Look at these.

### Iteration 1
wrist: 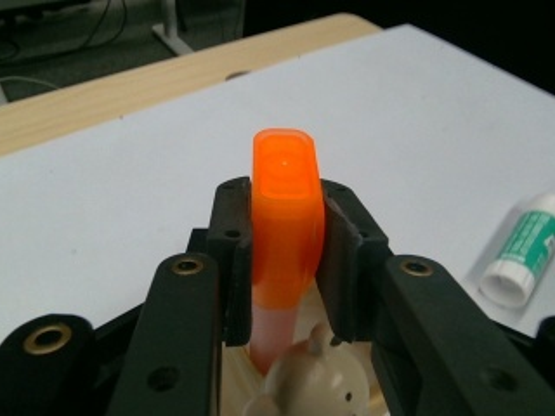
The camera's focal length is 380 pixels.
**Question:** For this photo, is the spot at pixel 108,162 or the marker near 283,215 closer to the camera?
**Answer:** the marker near 283,215

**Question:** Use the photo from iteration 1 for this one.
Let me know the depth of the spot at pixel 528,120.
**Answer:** 377 mm


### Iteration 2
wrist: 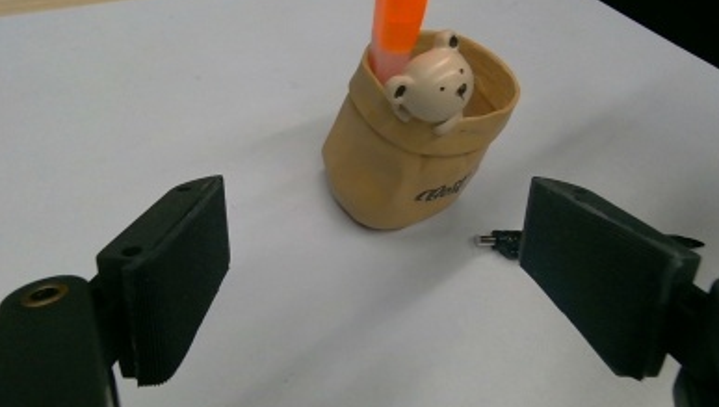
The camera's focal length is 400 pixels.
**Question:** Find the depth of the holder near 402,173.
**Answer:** 181 mm

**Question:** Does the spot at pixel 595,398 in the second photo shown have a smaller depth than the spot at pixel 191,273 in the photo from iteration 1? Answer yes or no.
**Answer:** no

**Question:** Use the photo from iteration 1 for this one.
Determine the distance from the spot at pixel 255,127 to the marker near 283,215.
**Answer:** 239 mm


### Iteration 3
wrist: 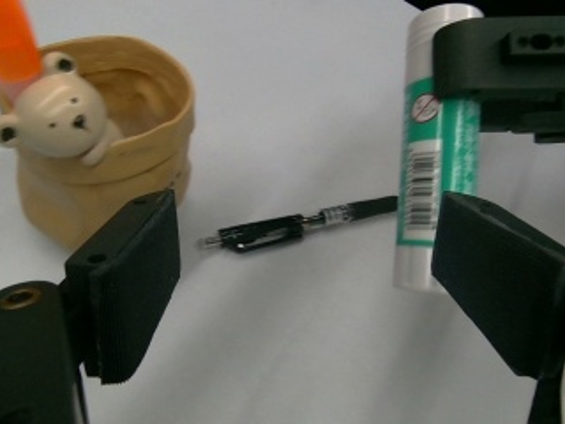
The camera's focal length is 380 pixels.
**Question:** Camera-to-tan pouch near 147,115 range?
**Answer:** 205 mm

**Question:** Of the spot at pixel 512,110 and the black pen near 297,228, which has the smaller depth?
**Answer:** the spot at pixel 512,110

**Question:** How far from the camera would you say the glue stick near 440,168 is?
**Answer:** 124 mm


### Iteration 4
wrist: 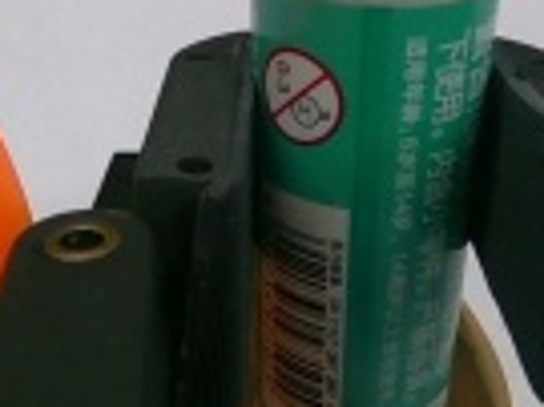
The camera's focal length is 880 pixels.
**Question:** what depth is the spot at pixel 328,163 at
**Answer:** 92 mm

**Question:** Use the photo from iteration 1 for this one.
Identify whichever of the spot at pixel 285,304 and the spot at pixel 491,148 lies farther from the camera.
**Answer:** the spot at pixel 491,148

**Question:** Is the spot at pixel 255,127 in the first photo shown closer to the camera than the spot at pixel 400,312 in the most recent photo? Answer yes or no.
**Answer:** no


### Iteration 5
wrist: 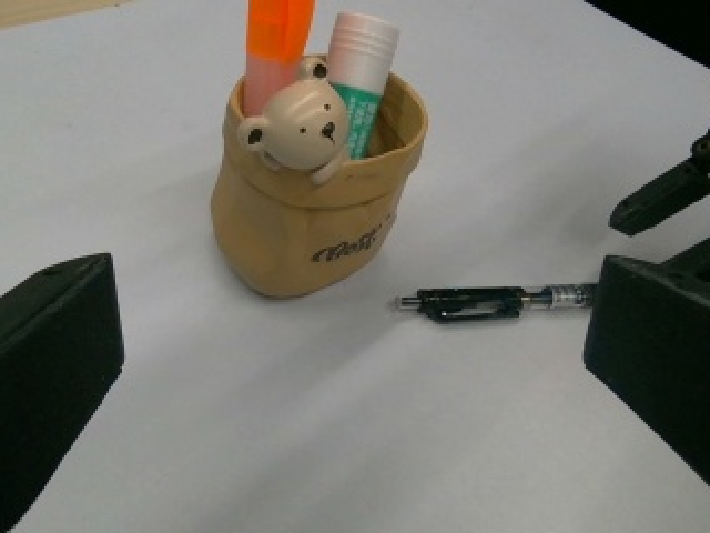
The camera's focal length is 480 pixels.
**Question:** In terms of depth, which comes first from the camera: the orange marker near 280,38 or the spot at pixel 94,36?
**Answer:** the orange marker near 280,38

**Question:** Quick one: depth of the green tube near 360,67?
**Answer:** 180 mm

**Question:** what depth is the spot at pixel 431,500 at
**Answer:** 179 mm


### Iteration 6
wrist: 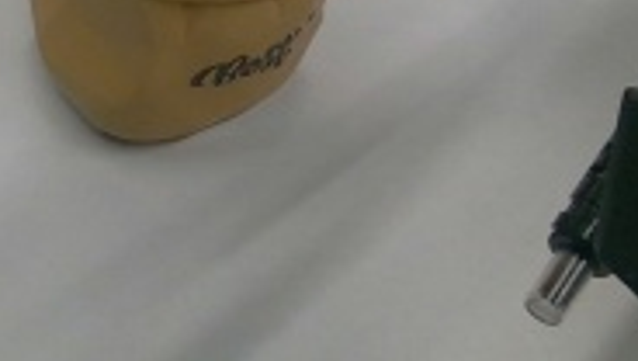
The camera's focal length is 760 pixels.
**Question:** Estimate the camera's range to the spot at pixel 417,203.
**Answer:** 229 mm

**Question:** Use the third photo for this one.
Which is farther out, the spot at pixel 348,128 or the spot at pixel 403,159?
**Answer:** the spot at pixel 348,128

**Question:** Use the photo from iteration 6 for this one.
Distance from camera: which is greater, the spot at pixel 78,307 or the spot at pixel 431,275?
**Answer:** the spot at pixel 431,275

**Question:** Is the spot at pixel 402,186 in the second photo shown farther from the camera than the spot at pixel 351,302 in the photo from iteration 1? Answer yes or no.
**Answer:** yes

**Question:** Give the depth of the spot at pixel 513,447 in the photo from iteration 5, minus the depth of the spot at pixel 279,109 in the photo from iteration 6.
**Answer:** -35 mm

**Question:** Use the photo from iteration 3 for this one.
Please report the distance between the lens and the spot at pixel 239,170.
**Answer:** 252 mm

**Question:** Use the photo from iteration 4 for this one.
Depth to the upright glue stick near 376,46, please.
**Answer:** 84 mm

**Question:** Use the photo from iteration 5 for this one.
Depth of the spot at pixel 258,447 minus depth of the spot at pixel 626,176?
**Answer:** -145 mm

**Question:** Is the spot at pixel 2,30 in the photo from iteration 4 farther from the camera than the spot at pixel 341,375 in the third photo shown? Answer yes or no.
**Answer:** yes

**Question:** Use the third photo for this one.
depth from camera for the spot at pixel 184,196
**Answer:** 230 mm

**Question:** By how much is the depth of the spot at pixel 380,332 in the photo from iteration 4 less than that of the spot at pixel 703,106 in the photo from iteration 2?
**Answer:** 276 mm

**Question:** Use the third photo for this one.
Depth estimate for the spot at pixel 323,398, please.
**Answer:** 187 mm

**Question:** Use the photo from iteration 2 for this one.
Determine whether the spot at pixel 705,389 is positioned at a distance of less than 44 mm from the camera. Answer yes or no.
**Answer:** no

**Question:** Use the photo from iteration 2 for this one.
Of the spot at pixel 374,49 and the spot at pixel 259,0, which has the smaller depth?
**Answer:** the spot at pixel 374,49

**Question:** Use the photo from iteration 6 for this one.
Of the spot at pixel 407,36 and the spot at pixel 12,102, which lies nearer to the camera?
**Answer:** the spot at pixel 12,102

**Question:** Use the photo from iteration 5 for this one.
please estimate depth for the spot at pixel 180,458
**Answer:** 169 mm

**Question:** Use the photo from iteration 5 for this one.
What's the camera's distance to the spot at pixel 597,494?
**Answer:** 194 mm

